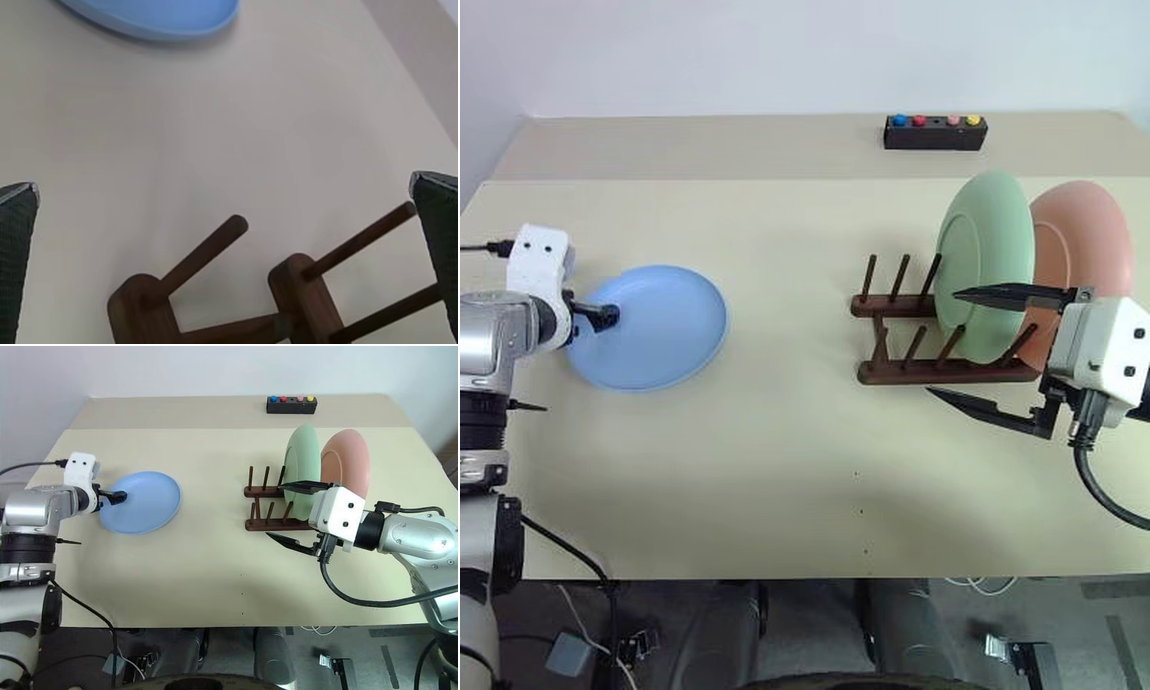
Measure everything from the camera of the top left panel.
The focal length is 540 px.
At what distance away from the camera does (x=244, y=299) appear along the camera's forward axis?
0.299 meters

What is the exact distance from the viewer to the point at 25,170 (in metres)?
0.264

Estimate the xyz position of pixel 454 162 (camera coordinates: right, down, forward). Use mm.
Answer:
(209, -9, 520)

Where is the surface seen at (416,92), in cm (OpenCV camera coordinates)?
(18.9, -8.2, 56.2)

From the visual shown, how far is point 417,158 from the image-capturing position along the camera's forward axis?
0.487m

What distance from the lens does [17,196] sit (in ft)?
0.283

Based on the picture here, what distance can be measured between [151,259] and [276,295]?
0.261 ft

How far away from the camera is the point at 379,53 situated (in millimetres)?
564

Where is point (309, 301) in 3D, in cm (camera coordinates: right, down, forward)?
(4.4, 7.1, 30.4)

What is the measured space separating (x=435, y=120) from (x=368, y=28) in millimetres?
120

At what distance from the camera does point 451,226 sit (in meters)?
0.093

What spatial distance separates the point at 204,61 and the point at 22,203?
317 millimetres

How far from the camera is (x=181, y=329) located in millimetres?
266

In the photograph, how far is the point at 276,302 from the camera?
0.311m

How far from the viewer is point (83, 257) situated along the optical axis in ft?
0.843
